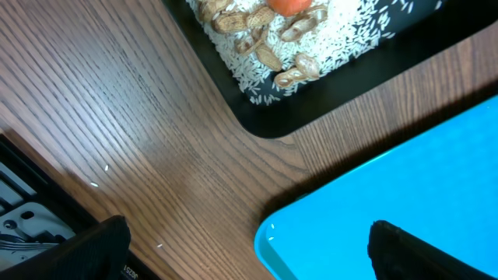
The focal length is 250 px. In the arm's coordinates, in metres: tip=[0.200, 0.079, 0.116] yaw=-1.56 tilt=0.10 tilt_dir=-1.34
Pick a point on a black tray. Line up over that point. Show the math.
Black tray: at (433, 33)
Going straight down, the gripper lands at: (235, 118)
Offset right in the picture: about 0.135 m
Offset up in the picture: about 0.066 m
Picture right, in the arm's axes = (cos(yaw), sin(yaw)) = (cos(-1.56), sin(-1.56)) = (0.011, -1.000)
Picture up, in the arm's axes = (-sin(yaw), cos(yaw)) = (1.000, 0.011)
Move = offset right * picture right + offset up * picture up = 0.135 * (0.011, -1.000) + 0.066 * (1.000, 0.011) = (0.067, -0.134) m
Target = tip + move = (0.200, 0.079) + (0.067, -0.134) = (0.267, -0.055) m
Length of the move = sqrt(0.067^2 + (-0.134)^2) = 0.150 m
Lined up already (within 0.02 m)? 0.150 >= 0.02, so no
